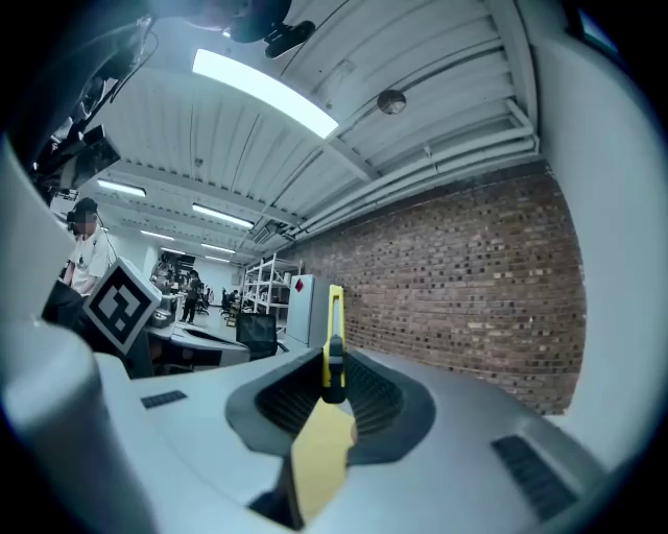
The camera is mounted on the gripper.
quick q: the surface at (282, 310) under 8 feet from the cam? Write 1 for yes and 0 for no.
0
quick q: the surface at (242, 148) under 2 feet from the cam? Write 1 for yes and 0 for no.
0
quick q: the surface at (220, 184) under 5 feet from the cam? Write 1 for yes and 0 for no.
0
